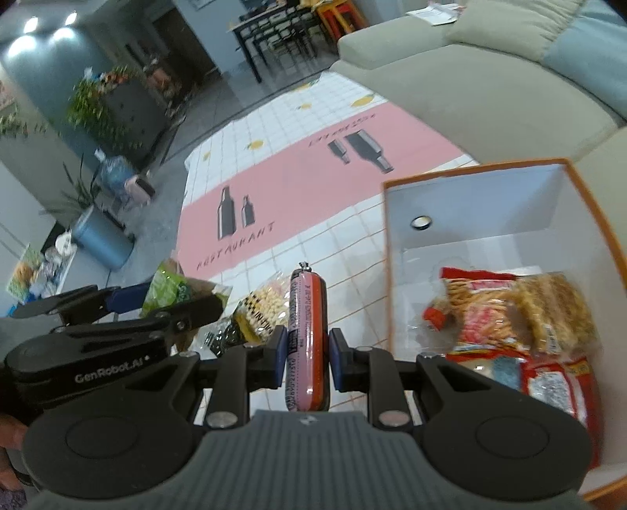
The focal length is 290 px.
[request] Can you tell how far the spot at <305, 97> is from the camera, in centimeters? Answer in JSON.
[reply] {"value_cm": 80.6}
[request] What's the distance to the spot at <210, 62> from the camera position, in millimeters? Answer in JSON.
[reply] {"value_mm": 4050}
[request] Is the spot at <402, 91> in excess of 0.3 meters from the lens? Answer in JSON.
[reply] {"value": true}
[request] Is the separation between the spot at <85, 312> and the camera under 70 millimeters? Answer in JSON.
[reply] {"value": false}
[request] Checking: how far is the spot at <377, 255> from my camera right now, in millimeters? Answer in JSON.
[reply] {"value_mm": 371}
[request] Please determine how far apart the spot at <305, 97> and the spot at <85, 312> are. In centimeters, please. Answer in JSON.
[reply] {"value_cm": 86.8}
